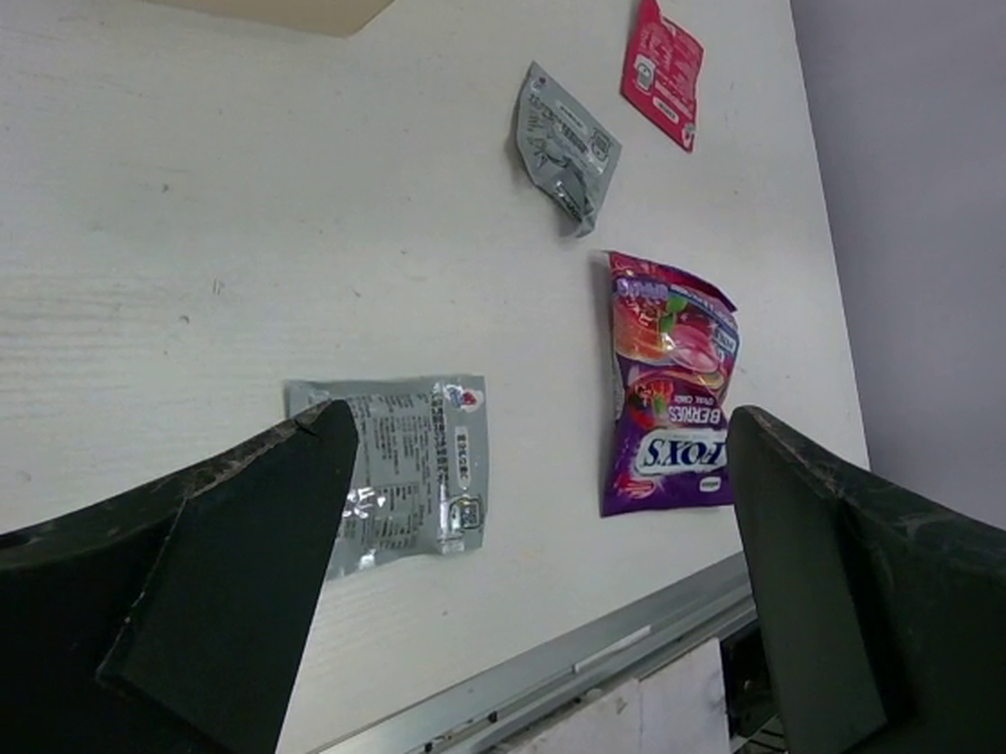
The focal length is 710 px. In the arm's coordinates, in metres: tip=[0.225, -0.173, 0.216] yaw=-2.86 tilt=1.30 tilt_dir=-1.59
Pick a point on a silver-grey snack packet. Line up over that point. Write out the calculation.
Silver-grey snack packet: pixel (418, 490)
Spot straight below the gripper: (187, 475)
Gap right in the image ≈ 0.104 m
Gap up in the image ≈ 0.001 m
Image right, in the arm's axes = (cos(yaw), sin(yaw)) = (cos(-2.86), sin(-2.86)) = (-0.961, -0.278)
Image up, in the arm's axes = (-sin(yaw), cos(yaw)) = (0.278, -0.961)
Move = gap right × image right + gap up × image up = 0.104 × (-0.961, -0.278) + 0.001 × (0.278, -0.961) = (-0.100, -0.030) m
Target = tip + move = (0.225, -0.173) + (-0.100, -0.030) = (0.125, -0.203) m
Length of the move = √((-0.100)² + (-0.030)²) = 0.104 m
Already lined up (within 0.02 m)? 0.104 ≥ 0.02, so no
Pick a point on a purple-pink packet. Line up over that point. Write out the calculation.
Purple-pink packet: pixel (673, 324)
Spot straight below the gripper: (187, 475)
Gap right in the image ≈ 0.279 m
Gap up in the image ≈ 0.119 m
Image right, in the arm's axes = (cos(yaw), sin(yaw)) = (cos(-2.86), sin(-2.86)) = (-0.961, -0.278)
Image up, in the arm's axes = (-sin(yaw), cos(yaw)) = (0.278, -0.961)
Move = gap right × image right + gap up × image up = 0.279 × (-0.961, -0.278) + 0.119 × (0.278, -0.961) = (-0.235, -0.192) m
Target = tip + move = (0.225, -0.173) + (-0.235, -0.192) = (-0.010, -0.365) m
Length of the move = √((-0.235)² + (-0.192)²) = 0.303 m
Already lined up (within 0.02 m)? 0.303 ≥ 0.02, so no
